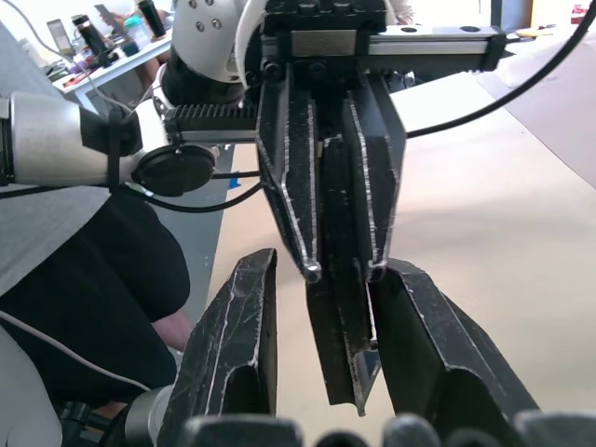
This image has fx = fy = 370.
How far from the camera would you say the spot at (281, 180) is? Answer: I'd estimate 84 millimetres.
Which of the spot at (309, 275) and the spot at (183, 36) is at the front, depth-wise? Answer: The spot at (309, 275) sits closer.
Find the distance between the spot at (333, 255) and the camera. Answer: 88 millimetres from the camera.
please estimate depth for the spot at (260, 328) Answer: Close to 65 millimetres.
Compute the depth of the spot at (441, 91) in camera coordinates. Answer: Somewhere near 574 millimetres.
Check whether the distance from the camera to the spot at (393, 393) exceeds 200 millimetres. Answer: No
